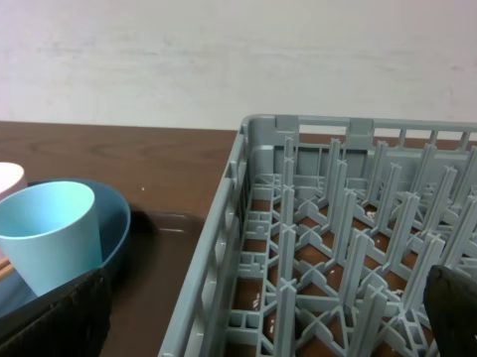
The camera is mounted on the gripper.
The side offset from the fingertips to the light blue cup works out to 19.5 centimetres to the left.
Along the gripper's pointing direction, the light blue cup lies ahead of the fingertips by 16.7 centimetres.
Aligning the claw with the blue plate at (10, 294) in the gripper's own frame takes 22.2 centimetres to the left and 14.1 centimetres down.
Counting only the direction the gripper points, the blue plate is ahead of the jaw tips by 14.1 centimetres.
